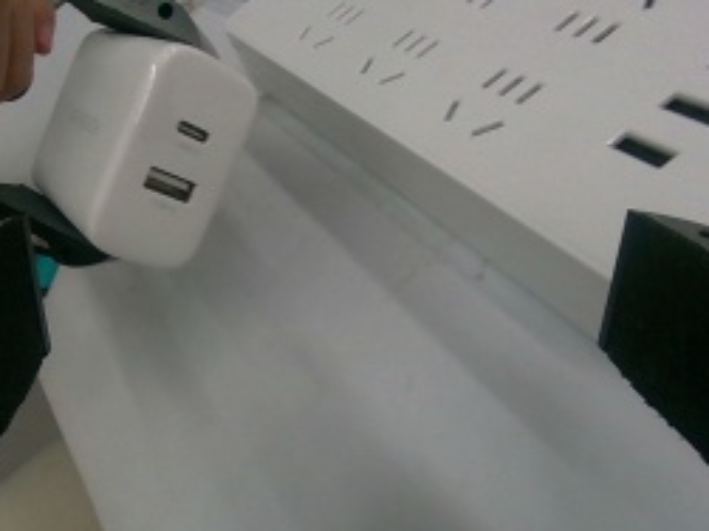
1. what is distance of the spot at pixel column 498, row 348 to the camera
In meters, please. A rough figure will do.
0.16 meters
2. Figure out the depth difference between the spot at pixel column 374, row 266 and the closer spot at pixel column 148, row 29
In meters, please. A rough figure will do.
0.05 meters
3. Which is at less depth: the spot at pixel column 94, row 320 or the spot at pixel column 278, row 368?
the spot at pixel column 278, row 368
4. Quick one: depth of the spot at pixel column 190, row 148 (meters)? A rough figure will do.
0.13 meters
5. depth from camera for the spot at pixel column 176, row 63
In meters, please. A rough figure will do.
0.12 meters
6. The spot at pixel column 374, row 266 is how far from the spot at pixel column 176, row 63 (meters)? A rough figure will do.
0.09 meters
